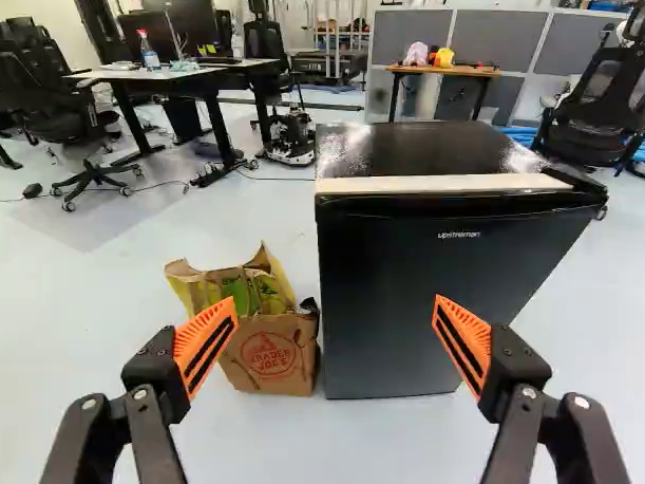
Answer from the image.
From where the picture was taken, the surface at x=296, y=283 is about 4.2 ft away.
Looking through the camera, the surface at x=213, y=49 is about 6.6 ft away.
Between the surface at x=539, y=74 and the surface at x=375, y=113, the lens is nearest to the surface at x=539, y=74.
